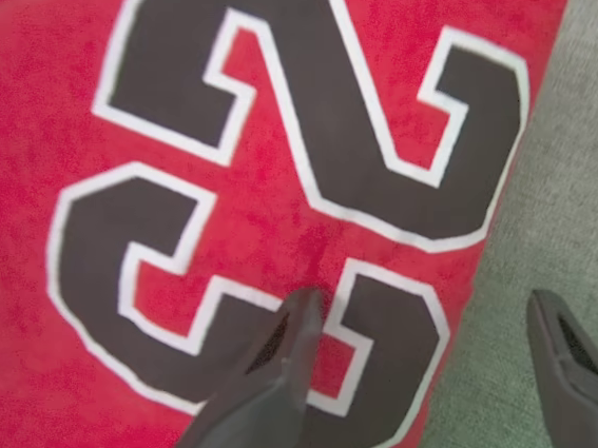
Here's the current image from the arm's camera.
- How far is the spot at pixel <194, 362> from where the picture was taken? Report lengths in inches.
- Its depth is about 4.3 in.
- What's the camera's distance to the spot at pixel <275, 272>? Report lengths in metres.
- It's about 0.102 m away.
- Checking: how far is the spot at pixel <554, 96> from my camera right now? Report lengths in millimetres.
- The camera is 145 mm from the spot at pixel <554, 96>.
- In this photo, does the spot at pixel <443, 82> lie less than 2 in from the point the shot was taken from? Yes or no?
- No
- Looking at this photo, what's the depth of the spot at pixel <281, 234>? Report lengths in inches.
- I'd estimate 3.9 in.
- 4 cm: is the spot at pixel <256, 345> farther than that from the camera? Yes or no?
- Yes
